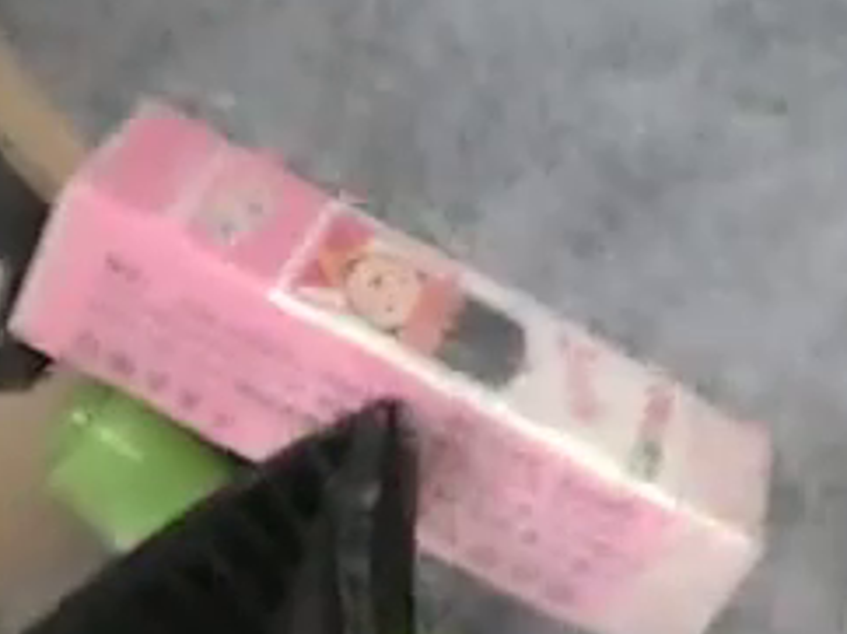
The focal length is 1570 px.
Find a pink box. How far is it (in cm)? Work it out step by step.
Position in the image: (201, 281)
Opposite edges: (61, 204), (750, 564)
Size in pixels = √((750 - 61)² + (564 - 204)²) = 777 px
Actual size ≈ 5.9 cm
Depth = focal length · actual size / size in pixels = 1570 · 5.9 / 777 = 11.9 cm
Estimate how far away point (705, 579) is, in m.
0.123
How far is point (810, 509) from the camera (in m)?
0.131
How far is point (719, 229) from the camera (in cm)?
12.0
